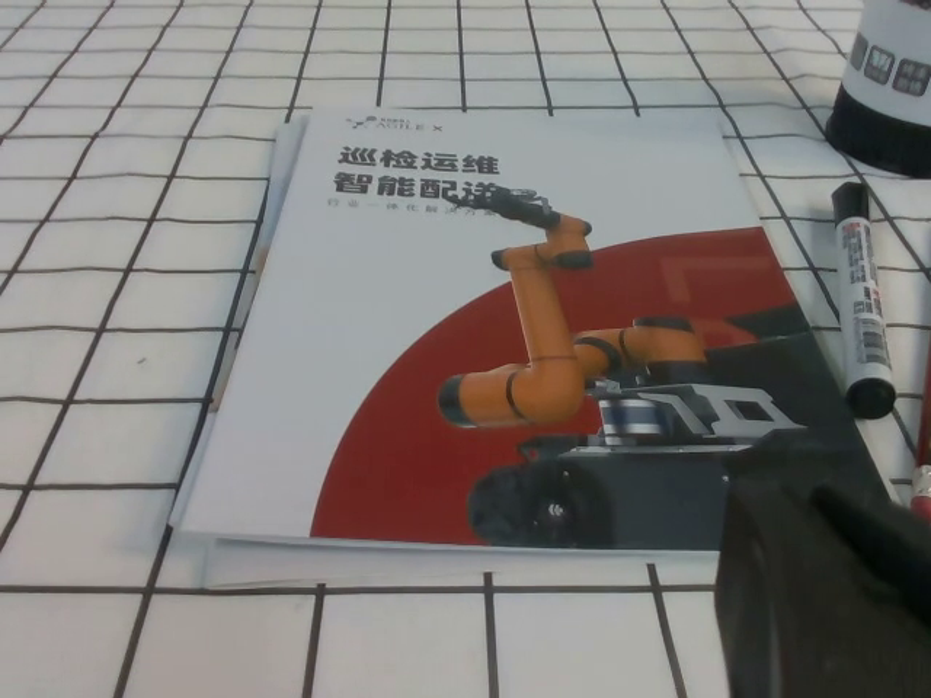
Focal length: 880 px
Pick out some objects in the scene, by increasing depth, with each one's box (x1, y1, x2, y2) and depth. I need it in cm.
red marker: [911, 350, 931, 522], 27.8 cm
black and white marker: [832, 182, 896, 419], 30.0 cm
black and white cylinder: [826, 0, 931, 179], 42.9 cm

